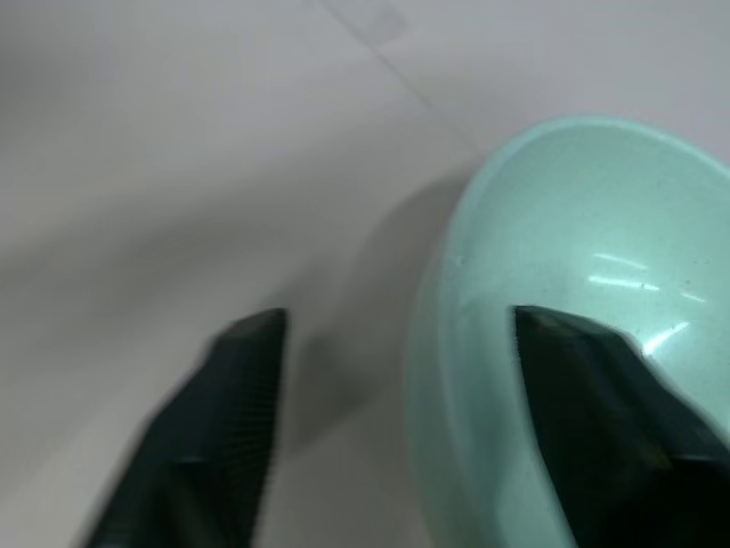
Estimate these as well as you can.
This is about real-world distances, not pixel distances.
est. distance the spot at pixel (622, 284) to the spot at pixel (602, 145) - 5.4 cm
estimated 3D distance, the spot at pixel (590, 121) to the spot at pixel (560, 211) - 2.7 cm
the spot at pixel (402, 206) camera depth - 16.0 cm
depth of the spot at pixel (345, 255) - 14.2 cm
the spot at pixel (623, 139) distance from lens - 12.9 cm
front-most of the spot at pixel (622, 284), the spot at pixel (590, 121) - the spot at pixel (590, 121)
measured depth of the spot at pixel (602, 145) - 12.8 cm
